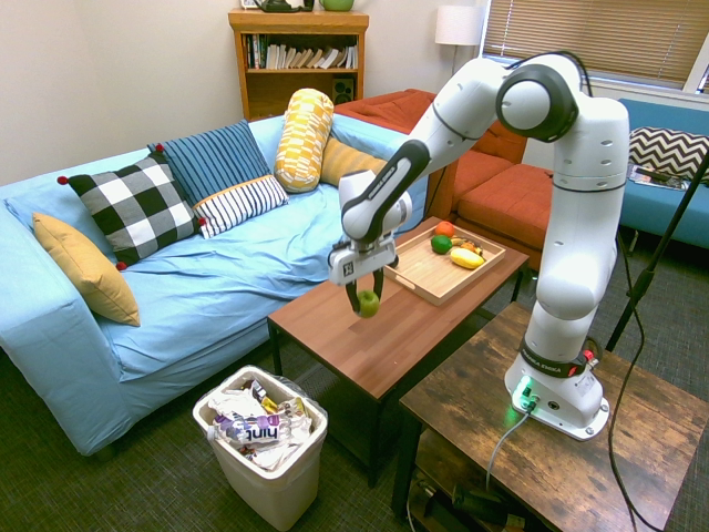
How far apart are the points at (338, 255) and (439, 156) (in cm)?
34.8
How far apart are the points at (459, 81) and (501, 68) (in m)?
0.070
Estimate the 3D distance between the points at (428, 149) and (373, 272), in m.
0.424
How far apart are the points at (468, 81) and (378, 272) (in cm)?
53.2
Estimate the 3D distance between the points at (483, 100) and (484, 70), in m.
0.046
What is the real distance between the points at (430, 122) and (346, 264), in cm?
39.4
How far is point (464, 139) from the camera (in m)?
0.796
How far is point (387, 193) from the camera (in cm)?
86.0
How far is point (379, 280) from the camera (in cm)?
115.5
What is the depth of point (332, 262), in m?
1.046
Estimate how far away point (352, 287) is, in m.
1.098
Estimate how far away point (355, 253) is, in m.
1.065
